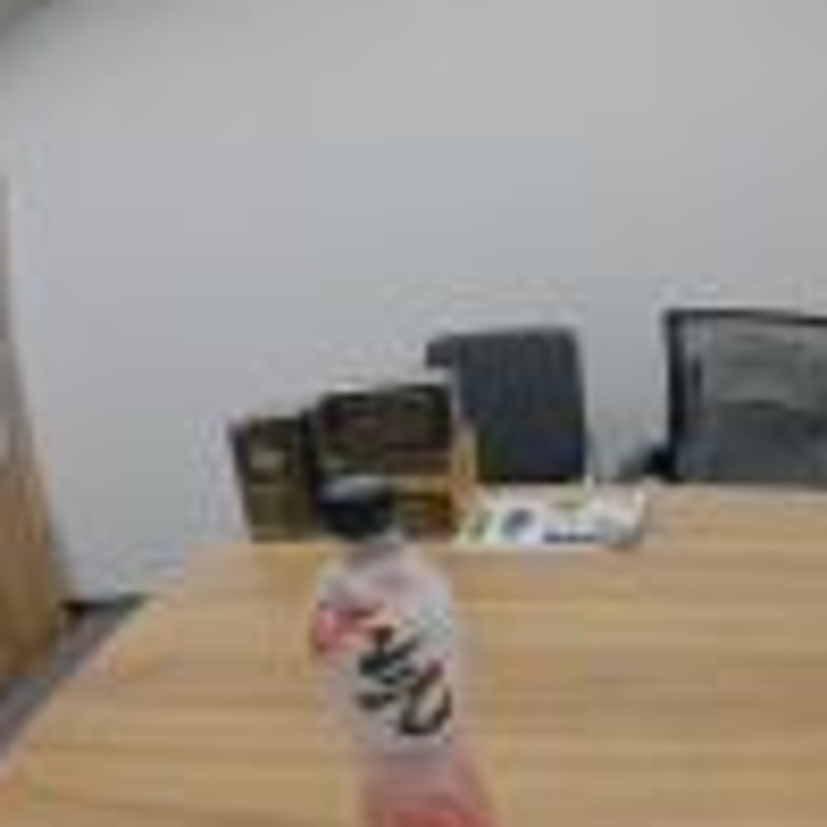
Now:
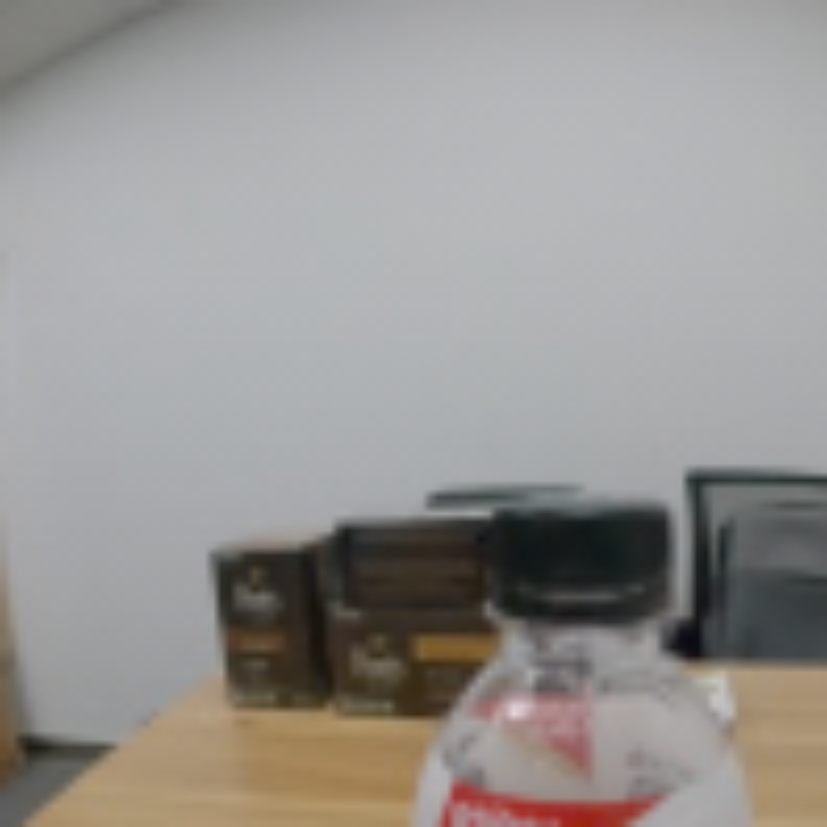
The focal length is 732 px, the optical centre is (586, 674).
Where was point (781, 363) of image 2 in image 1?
[760, 208]
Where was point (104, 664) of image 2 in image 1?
[137, 521]
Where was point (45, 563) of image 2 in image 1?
[75, 439]
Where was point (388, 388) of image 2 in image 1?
[386, 246]
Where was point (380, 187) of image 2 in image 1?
[366, 69]
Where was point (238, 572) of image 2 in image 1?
[248, 438]
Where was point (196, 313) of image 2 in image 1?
[200, 197]
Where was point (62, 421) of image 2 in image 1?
[81, 310]
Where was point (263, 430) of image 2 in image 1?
[272, 294]
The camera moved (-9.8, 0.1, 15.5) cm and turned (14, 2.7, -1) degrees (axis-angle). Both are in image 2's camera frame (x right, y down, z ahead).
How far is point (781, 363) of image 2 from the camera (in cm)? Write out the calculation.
In image 1: (760, 208)
Lens distortion: too large to triangulate
Depth by eye ~ 160.9 cm
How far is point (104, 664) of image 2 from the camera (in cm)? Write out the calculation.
In image 1: (137, 521)
Lens distortion: too large to triangulate
Depth by eye ~ 186.3 cm
